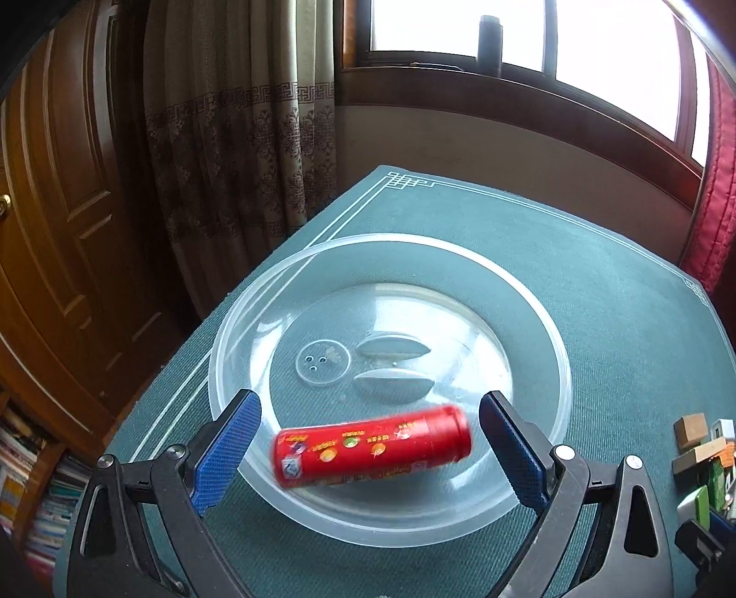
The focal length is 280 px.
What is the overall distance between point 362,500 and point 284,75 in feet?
2.47

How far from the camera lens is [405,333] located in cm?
20.5

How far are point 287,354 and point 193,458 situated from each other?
5.01 inches

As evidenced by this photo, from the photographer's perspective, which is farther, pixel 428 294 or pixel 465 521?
pixel 428 294

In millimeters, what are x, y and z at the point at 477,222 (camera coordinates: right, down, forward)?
(142, -115, 334)

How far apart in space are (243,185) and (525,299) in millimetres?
787

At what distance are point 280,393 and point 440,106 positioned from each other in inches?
27.49

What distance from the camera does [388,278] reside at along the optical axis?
24.5 centimetres

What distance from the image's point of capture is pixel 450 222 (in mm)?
331

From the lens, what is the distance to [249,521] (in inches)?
4.36

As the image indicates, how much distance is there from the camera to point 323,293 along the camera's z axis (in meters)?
0.23

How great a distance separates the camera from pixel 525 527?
0.342 ft

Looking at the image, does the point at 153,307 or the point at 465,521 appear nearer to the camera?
the point at 465,521

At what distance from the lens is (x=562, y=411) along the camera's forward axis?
12.0cm

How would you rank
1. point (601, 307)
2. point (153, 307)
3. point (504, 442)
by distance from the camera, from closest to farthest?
point (504, 442), point (601, 307), point (153, 307)

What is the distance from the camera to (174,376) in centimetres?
17.2

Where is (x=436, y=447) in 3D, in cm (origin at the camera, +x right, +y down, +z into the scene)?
(3.0, 6.1, 11.3)
